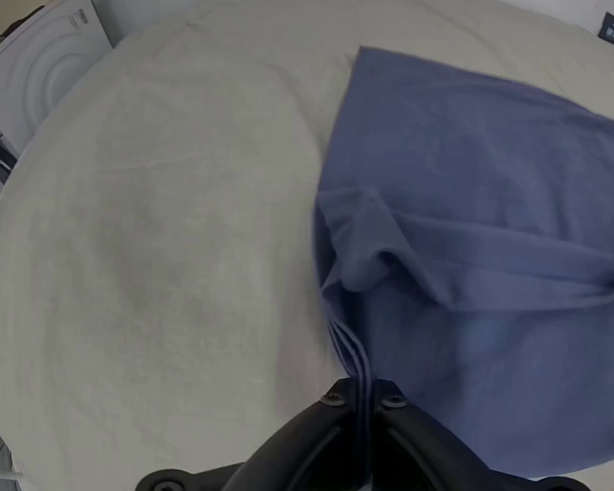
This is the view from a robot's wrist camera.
How far is the surface at (133,237) from me, looking through this camera? Tell me briefly. -> That's 0.19 metres.
Compute the depth of the surface at (559,379) in camera coordinates. Tell me briefly. -> Looks like 0.10 metres.
Which one is farther, camera-wise: the surface at (369,82) or the surface at (191,304)? Tell me briefly. -> Looks like the surface at (369,82).
From the camera's point of view, which is nearer: the surface at (405,91) or the surface at (443,333)? Tell me briefly. -> The surface at (443,333), by the look of it.
Compute the depth of the surface at (311,150) in camera coordinates. Tell me briefly. -> Depth: 0.18 metres.
